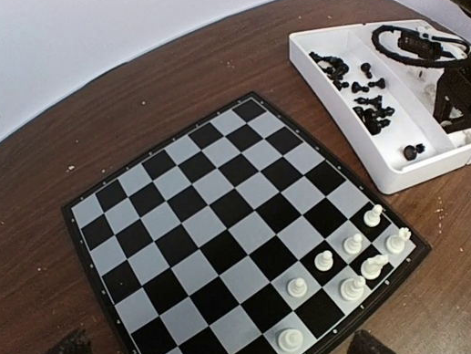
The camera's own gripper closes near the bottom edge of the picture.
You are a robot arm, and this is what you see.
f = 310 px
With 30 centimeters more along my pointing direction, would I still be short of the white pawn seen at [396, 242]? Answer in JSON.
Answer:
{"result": false}
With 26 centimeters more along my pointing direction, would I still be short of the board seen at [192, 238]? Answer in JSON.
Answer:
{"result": false}
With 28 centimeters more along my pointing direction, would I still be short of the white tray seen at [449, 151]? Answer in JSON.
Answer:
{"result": false}
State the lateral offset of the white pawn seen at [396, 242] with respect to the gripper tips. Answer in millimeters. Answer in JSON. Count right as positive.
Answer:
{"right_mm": 156}
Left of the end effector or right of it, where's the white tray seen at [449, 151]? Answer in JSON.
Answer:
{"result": "right"}
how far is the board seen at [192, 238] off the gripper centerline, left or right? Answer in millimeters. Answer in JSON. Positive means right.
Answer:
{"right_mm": -26}
